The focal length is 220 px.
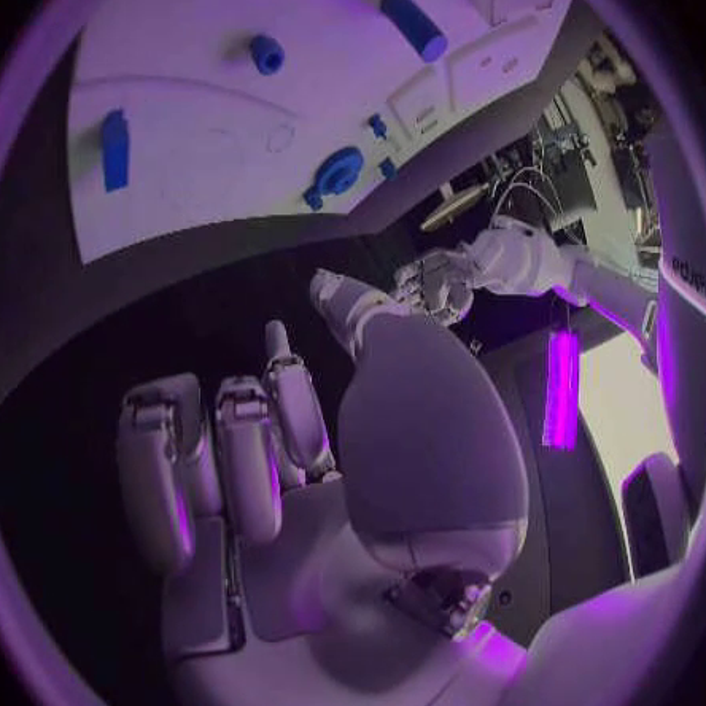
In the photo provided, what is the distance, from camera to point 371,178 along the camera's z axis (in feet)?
0.993

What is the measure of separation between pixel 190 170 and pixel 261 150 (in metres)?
0.058

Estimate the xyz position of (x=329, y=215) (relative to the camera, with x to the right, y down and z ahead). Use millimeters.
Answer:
(-41, -205, 369)

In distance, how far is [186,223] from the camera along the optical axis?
0.141 metres

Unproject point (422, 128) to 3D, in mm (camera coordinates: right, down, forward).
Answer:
(92, -230, 212)

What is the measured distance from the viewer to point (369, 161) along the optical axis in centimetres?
24.7

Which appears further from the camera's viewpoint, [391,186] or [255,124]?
[391,186]

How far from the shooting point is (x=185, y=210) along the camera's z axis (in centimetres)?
12.8

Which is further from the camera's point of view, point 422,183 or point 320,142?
point 422,183

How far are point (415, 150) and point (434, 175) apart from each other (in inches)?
8.99

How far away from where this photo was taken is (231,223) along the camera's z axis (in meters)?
0.206

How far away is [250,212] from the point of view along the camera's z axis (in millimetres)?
199

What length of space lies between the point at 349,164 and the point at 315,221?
16.7cm

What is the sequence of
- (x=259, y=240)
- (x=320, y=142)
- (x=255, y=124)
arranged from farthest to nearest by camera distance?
(x=259, y=240) → (x=320, y=142) → (x=255, y=124)

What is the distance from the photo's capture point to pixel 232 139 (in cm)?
10.6

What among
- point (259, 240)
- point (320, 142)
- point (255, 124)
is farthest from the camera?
point (259, 240)

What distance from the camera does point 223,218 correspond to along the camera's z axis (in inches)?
6.92

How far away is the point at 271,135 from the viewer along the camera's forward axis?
4.97 inches

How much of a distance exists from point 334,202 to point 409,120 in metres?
0.159

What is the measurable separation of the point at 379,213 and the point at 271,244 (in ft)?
1.129

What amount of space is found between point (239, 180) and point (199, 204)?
38 millimetres

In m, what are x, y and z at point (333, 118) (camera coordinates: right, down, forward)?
(-0.015, -0.160, 0.142)

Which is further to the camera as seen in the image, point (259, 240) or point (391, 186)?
point (391, 186)
